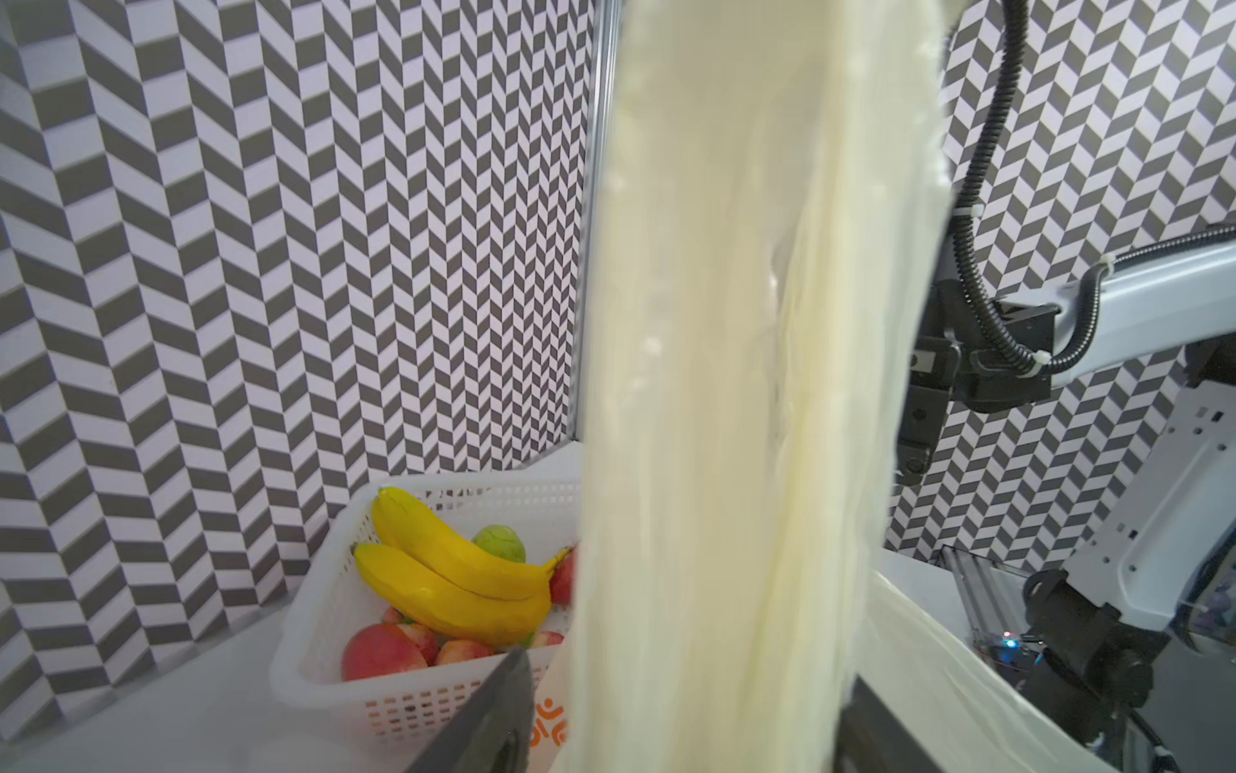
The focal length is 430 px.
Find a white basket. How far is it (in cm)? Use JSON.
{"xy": [393, 712], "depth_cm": 30.1}
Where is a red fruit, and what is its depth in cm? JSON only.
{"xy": [380, 650], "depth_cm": 32.2}
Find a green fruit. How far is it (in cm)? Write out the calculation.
Location: (496, 540)
Endpoints: (477, 534), (524, 548)
Span in the image = sqrt((524 - 477)**2 + (548 - 534)**2) = 49 px
Real span ~ 5.1 cm
Distance = focal length * real span / span in the image = 430 * 5.1 / 49 = 44.8 cm
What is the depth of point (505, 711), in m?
0.07
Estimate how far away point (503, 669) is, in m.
0.08
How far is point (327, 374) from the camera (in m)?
0.45
